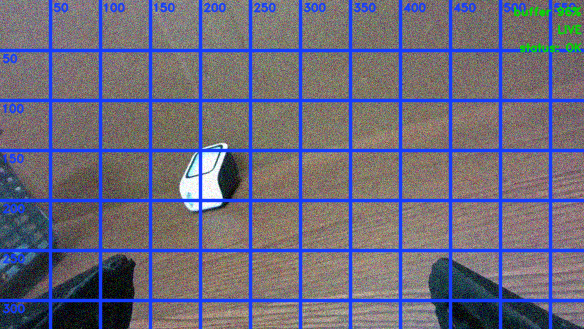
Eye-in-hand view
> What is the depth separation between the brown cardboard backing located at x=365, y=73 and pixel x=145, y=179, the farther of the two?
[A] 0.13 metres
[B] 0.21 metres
B
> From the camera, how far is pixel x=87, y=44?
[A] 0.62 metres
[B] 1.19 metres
A
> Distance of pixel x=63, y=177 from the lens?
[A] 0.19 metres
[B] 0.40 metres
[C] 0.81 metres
C
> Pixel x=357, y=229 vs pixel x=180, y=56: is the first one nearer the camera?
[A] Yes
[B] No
A
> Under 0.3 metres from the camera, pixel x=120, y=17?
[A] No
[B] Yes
A
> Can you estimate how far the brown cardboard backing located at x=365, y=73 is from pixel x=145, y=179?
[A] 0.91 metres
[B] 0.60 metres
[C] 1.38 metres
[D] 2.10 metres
B
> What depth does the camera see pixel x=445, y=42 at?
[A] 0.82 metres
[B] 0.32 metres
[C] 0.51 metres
C
